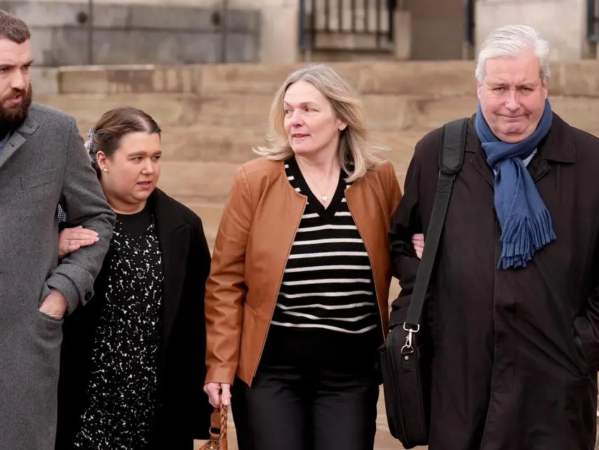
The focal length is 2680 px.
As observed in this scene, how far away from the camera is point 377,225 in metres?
8.40

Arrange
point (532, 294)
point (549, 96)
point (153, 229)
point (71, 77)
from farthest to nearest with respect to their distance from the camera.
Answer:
point (71, 77) → point (549, 96) → point (153, 229) → point (532, 294)

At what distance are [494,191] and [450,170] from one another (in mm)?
176

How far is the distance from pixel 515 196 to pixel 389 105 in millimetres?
9183

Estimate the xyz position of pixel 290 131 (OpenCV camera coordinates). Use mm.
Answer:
(-30, -297, 8501)

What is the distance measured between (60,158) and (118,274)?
0.78m

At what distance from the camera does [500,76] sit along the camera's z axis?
742 cm

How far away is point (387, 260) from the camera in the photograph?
8411mm

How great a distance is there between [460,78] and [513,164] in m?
8.98

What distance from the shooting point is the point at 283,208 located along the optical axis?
27.7 ft

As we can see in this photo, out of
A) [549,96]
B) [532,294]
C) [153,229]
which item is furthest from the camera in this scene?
[549,96]

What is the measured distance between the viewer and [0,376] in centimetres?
755

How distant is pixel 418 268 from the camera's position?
7718mm

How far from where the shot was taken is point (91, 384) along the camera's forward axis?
27.9 ft

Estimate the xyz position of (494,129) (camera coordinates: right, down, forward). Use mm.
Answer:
(553, -269, 7604)

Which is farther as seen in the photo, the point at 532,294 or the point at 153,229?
the point at 153,229

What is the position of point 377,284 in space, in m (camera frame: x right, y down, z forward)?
(0.24, 0.19, 8.33)

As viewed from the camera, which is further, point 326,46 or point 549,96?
point 326,46

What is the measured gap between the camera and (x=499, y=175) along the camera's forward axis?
753cm

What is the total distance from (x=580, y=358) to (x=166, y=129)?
1110cm

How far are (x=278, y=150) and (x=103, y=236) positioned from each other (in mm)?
885

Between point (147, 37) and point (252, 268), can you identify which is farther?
point (147, 37)

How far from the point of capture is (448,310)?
7.58 meters
